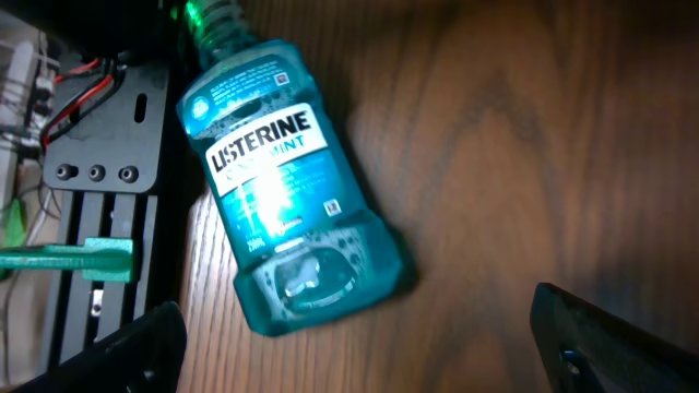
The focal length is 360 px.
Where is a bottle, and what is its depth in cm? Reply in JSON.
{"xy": [321, 263], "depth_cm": 15.3}
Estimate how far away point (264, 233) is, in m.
0.161
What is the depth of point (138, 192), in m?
0.182
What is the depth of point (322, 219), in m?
0.158
